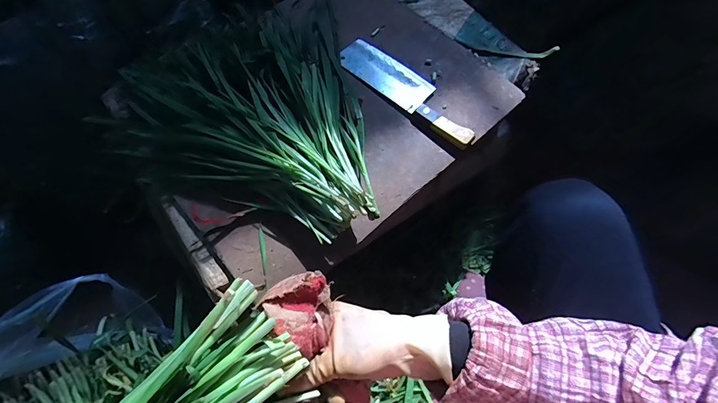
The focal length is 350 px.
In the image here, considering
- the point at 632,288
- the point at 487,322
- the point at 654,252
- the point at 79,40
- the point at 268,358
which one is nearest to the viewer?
the point at 268,358

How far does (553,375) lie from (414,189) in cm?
28.0

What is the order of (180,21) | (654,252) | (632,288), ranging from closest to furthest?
(632,288), (180,21), (654,252)

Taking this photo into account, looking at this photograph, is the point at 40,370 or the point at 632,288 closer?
the point at 632,288

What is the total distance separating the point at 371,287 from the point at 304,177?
1.221ft

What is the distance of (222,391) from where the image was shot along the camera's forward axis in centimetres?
26.0

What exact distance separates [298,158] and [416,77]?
0.847 feet

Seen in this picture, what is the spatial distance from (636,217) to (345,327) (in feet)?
2.86

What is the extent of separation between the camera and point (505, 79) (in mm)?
585

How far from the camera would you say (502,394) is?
0.962ft

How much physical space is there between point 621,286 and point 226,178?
0.50 m

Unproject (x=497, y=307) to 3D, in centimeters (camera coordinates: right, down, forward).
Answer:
(13.3, 10.2, 33.5)

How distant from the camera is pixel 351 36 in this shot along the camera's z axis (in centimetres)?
61.2

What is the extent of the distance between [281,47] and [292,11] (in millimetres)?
115

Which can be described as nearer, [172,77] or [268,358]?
[268,358]

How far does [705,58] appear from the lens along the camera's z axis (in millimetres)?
606

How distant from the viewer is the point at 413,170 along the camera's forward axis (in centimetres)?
51.2

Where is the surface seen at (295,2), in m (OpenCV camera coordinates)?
(-0.118, -0.369, 0.641)

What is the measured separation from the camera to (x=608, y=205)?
1.271ft

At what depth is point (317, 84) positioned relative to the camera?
50.5 cm

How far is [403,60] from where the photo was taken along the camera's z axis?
600mm

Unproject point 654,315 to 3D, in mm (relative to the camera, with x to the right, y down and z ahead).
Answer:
(322, 124, 384)

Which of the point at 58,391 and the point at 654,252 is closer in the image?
the point at 58,391
